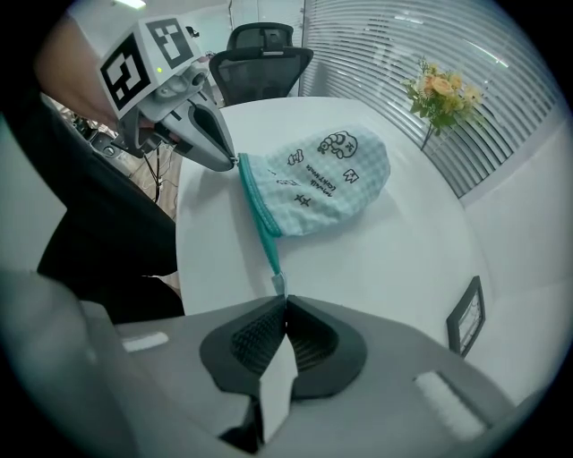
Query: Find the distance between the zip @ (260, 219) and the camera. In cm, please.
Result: 14.2 cm
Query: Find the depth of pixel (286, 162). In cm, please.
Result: 16.6 cm
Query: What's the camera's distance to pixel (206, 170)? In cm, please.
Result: 19.8 cm
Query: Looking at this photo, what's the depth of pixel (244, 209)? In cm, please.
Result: 17.0 cm
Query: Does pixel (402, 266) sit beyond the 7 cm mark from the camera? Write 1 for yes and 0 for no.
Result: 1
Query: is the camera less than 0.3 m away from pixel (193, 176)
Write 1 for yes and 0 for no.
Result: 1
